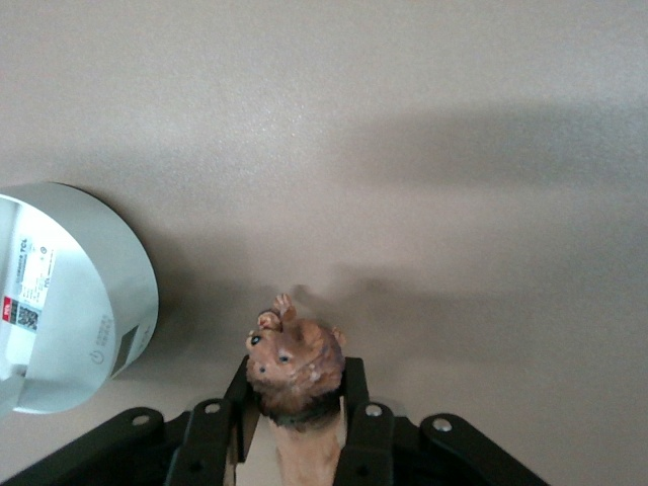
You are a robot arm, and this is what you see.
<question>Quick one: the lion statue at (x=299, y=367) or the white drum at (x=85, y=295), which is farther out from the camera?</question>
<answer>white drum</answer>
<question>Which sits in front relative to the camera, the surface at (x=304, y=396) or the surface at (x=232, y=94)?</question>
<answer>surface at (x=304, y=396)</answer>
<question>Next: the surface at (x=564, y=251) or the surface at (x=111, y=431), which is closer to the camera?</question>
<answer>surface at (x=111, y=431)</answer>
